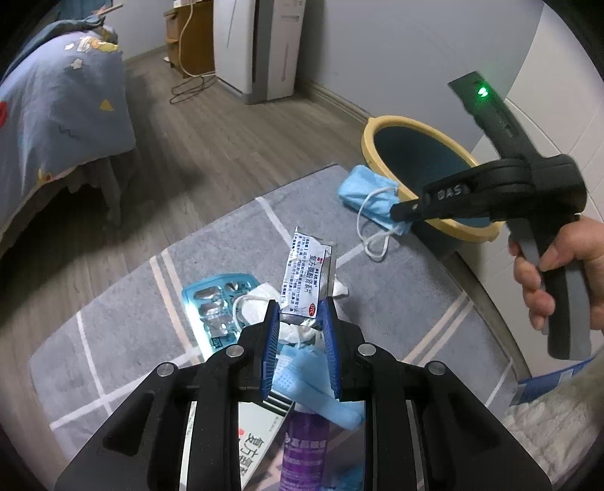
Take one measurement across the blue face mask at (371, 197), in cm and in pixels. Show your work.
Real span ~ 8.5 cm
Endpoints: (356, 166), (389, 235)
Apparent span = sqrt((389 - 356)**2 + (235 - 166)**2) = 76 px
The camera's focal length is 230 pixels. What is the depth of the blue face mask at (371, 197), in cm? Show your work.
Distance = focal length * real span / apparent span = 230 * 8.5 / 76 = 25.7 cm
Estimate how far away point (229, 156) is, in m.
0.615
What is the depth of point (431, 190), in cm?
13.6
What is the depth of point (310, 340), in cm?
16.2
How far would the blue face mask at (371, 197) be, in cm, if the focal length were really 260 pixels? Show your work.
Distance = focal length * real span / apparent span = 260 * 8.5 / 76 = 29.1 cm
